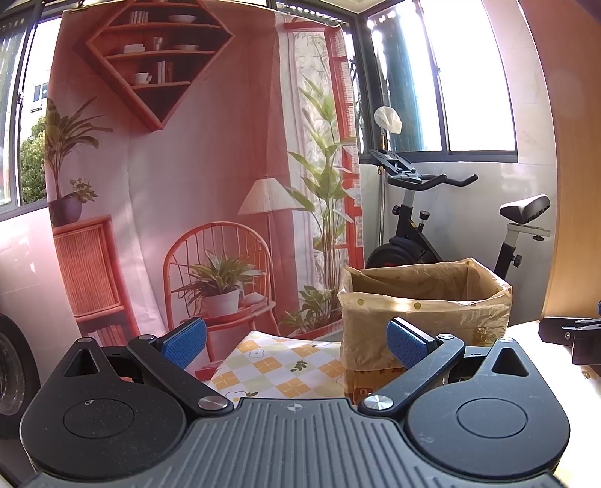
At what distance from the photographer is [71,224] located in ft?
2.066

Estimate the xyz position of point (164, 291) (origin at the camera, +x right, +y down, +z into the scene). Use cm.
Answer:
(-42.5, 12.4, 84.0)

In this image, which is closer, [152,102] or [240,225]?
[152,102]

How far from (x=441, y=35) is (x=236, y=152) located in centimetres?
152.7

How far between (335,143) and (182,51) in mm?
720

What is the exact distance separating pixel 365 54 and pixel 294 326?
6.272 feet

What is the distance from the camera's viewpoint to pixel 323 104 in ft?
3.472

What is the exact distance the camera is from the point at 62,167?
58.4cm

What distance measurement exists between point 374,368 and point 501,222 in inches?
46.05

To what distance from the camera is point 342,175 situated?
1.168m

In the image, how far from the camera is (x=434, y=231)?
150.2 cm

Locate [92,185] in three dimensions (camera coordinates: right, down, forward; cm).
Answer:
(-59.7, -20.1, 64.9)

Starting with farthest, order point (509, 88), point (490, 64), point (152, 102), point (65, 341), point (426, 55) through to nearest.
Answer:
point (426, 55), point (490, 64), point (509, 88), point (65, 341), point (152, 102)

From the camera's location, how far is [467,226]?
51.05 inches

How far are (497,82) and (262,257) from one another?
60.35 inches

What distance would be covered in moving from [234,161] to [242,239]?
0.272 meters

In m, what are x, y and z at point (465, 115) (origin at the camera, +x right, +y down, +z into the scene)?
(0.986, -0.803, 1.264)

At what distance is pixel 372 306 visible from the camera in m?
0.406

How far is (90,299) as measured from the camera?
2.271 feet

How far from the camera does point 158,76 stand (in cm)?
68.6

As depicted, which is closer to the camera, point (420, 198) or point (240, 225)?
point (240, 225)

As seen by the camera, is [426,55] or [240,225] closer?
[240,225]

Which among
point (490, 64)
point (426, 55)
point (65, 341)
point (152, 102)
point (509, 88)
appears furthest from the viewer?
point (426, 55)
